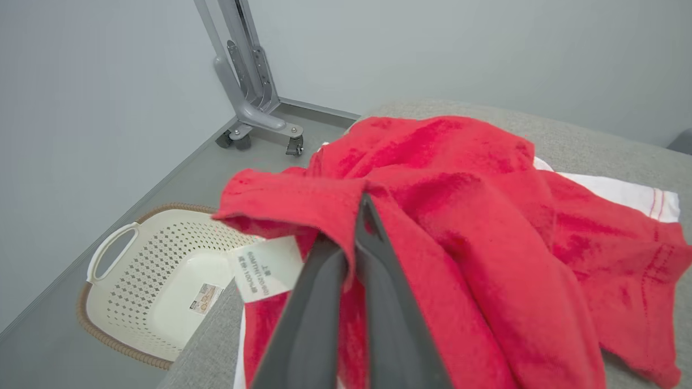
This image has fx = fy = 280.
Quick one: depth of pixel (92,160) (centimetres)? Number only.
49.8
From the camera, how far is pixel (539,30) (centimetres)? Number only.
46.1
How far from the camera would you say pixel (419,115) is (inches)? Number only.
12.2
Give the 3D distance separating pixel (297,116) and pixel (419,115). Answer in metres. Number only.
0.643
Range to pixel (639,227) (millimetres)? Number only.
166
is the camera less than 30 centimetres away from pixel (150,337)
No
